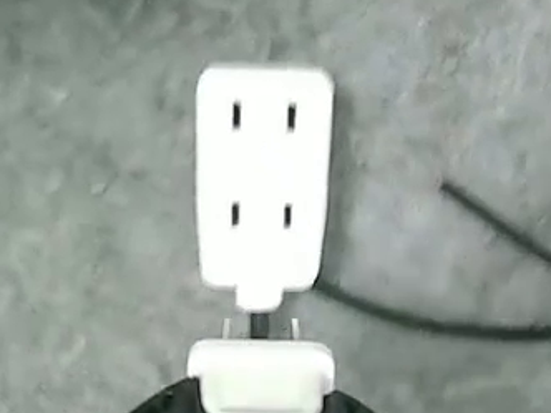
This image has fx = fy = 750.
What's the grasp width for the outlet block?
A) 1.1 inches
B) 1.6 inches
A
Measure longest side of the outlet block.
A) 8.1 inches
B) 3.4 inches
C) 2.2 inches
D) 5.2 inches
C
What's the depth to the outlet block?
A) 4.0 inches
B) 6.4 inches
B
Need depth of the white plug from the camera.
A) 9.1 inches
B) 2.7 inches
C) 4.9 inches
C
